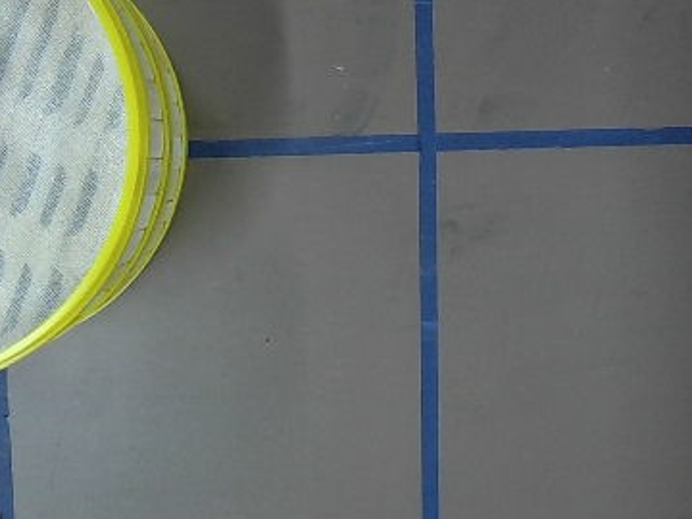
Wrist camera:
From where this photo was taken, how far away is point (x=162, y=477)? Its depth is about 51.4 centimetres.
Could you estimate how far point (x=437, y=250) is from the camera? I'd estimate 50.2 centimetres.
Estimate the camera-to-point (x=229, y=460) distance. About 51.4 centimetres from the camera.
